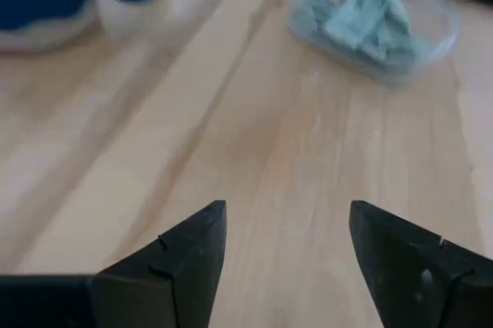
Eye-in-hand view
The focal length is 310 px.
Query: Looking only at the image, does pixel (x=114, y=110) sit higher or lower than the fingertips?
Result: Higher.
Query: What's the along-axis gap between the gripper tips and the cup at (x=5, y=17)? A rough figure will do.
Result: Roughly 5 in.
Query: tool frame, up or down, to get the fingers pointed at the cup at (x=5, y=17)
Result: Up.
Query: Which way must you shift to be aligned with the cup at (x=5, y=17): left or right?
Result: Left.
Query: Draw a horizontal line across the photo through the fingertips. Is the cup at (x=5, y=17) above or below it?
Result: Above.
